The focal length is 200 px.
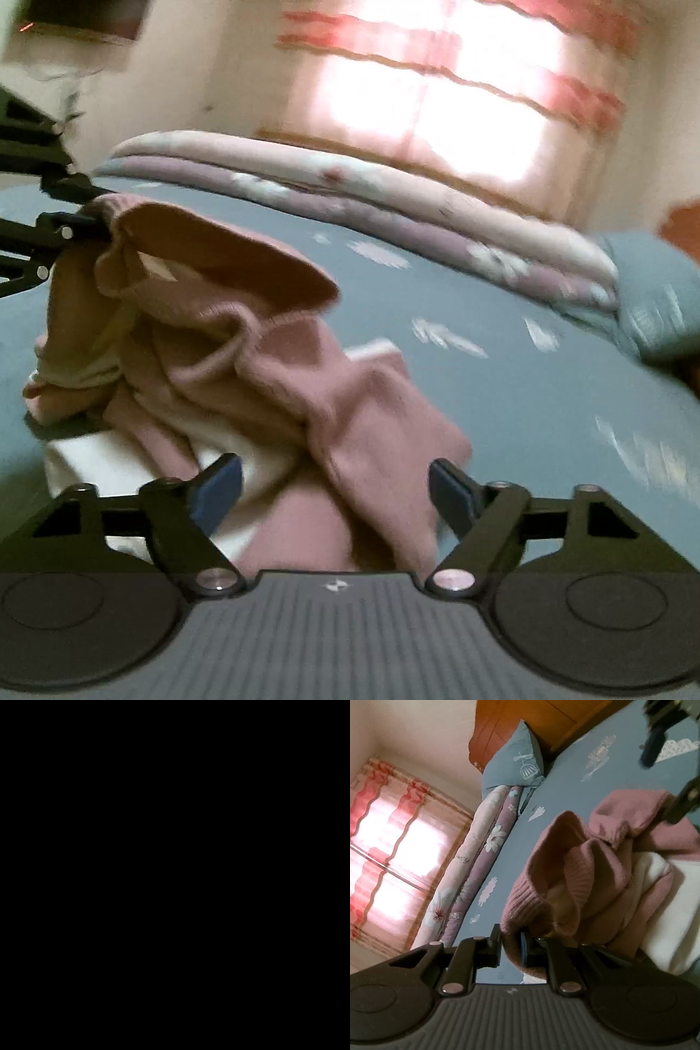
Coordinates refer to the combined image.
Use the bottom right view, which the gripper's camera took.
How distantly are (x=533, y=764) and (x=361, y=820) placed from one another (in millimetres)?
2299

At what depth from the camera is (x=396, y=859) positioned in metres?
2.10

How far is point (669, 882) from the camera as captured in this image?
0.19m

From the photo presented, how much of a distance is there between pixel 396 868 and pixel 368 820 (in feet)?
2.50

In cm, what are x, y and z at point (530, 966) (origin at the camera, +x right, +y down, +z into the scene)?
(0.4, 4.7, 9.7)

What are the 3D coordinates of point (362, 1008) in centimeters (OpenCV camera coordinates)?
(-4.8, 4.0, 3.5)

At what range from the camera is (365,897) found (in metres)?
1.93

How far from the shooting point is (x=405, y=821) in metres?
2.13

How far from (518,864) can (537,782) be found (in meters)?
0.60

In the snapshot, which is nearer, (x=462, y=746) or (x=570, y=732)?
(x=570, y=732)

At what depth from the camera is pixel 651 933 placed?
183 mm

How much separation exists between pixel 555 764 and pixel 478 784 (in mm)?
1486

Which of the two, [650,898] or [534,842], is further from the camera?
[534,842]

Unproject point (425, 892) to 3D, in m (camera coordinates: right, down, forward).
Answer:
(-1.230, 0.216, 2.276)

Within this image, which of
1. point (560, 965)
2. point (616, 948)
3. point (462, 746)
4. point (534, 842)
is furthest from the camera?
point (462, 746)

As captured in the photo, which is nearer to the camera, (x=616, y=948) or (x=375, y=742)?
(x=616, y=948)

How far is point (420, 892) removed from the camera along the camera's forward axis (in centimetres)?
224.5

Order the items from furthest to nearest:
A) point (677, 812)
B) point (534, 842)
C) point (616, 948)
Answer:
point (534, 842), point (677, 812), point (616, 948)

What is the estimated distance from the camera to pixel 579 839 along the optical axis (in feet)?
0.59

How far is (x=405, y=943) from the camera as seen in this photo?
217.4cm

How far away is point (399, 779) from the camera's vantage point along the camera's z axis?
2051mm

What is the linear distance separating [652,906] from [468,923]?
0.85 m

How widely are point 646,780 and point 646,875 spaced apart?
22.7 centimetres
